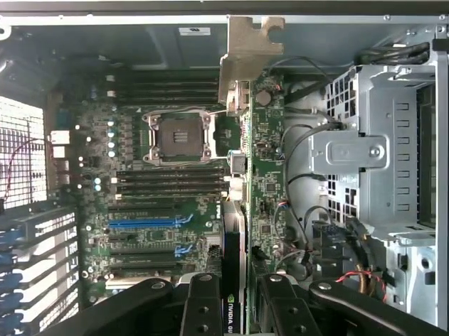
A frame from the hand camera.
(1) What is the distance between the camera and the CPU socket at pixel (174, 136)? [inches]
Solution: Somewhere near 15.0 inches.
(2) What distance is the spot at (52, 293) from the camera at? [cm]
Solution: It's roughly 31.6 centimeters from the lens.
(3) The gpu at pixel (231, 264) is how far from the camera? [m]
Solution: Around 0.133 meters.
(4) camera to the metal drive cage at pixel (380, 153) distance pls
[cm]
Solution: Close to 31.2 centimeters.
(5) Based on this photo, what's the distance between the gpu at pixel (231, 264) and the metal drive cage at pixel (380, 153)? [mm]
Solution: Straight line: 255 millimeters.
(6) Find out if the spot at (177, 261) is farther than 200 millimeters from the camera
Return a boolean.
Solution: true
